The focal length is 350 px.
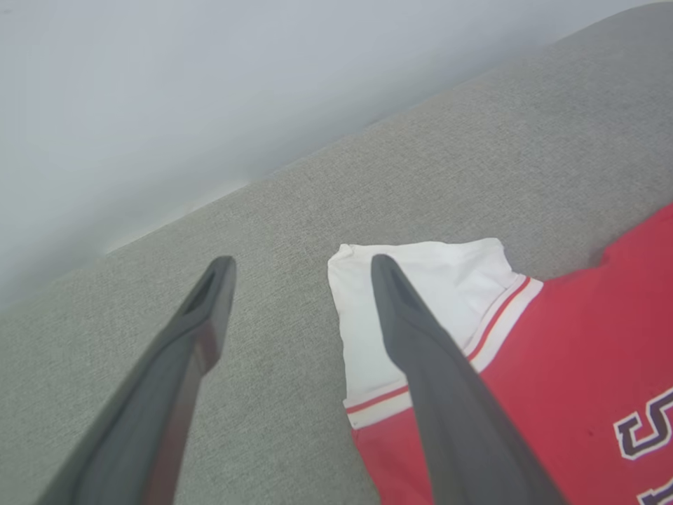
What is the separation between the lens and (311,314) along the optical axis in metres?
0.279

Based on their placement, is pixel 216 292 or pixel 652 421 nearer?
pixel 216 292

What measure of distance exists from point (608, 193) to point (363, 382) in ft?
0.911

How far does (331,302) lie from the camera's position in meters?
0.283

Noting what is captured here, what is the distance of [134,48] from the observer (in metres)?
0.334

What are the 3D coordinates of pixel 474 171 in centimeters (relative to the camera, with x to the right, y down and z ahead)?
(13.7, -8.1, 34.1)

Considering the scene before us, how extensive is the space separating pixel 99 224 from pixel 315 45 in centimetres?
39.4

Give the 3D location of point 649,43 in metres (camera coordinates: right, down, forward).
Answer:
(0.414, -0.276, 0.437)

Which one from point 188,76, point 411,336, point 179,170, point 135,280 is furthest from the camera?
point 179,170

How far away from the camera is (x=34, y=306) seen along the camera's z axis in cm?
31.9

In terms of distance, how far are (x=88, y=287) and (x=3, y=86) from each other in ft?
0.712

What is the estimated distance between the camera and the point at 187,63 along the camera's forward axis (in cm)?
37.1

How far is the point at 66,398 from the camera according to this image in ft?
0.860

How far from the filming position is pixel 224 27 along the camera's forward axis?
1.183 feet

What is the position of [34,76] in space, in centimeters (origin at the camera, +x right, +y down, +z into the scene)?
(-30.1, -17.5, 30.9)

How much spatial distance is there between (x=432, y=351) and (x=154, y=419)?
0.055 metres

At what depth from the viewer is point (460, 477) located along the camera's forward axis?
0.056 m

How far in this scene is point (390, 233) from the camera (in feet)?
1.024

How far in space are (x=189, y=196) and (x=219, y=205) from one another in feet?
0.625

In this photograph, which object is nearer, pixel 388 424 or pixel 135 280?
pixel 388 424

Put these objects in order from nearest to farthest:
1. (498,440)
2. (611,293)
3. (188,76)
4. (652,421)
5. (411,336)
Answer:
(498,440), (411,336), (652,421), (611,293), (188,76)

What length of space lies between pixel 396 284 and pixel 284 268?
0.219 metres
